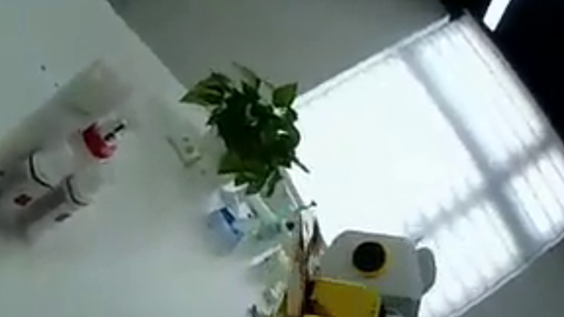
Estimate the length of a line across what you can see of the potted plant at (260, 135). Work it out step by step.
Physical size ≈ 32.8 cm
Endpoints: (232, 78), (281, 178)
Apparent size = √((281 − 232)² + (178 − 78)²) = 111 px
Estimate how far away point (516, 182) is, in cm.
246.6
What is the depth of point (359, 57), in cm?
273.6
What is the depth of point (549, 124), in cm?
254.7
